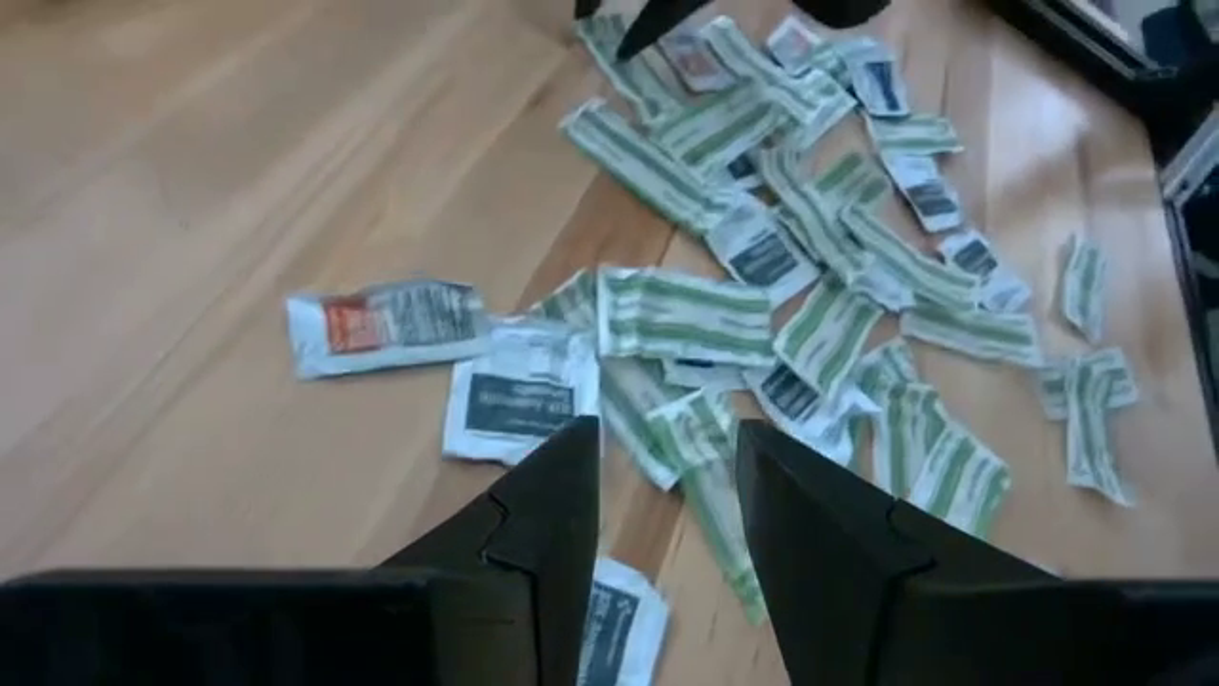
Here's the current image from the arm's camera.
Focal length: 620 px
<question>Need the white packet located at (408, 322)'s length.</question>
<answer>~2.5 inches</answer>
<question>Roughly how far is the white packet located at (408, 322) from the small packet located at (966, 250) in the actual scene?</question>
<answer>~12.7 inches</answer>
